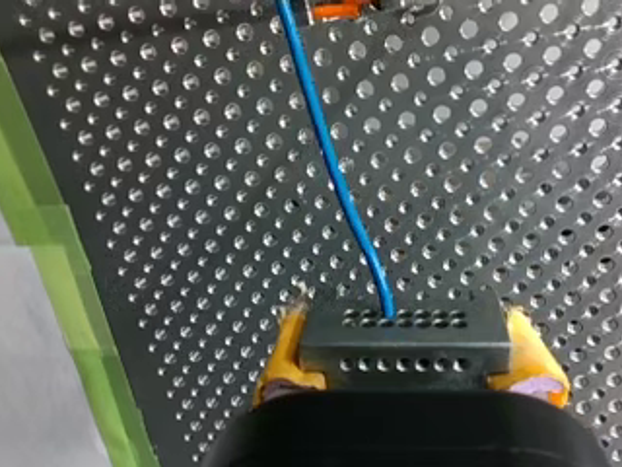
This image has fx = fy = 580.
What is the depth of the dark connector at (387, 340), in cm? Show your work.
True size ≈ 4.1 cm
Opposite edges: (300, 339), (508, 342)
Apparent size = √((508 − 300)² + (342 − 339)²) = 208 px
Distance = focal length × true size / apparent size = 580 × 4.1 / 208 = 11.4 cm
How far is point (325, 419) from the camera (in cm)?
7.9
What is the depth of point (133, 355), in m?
0.426
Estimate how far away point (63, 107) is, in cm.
35.7
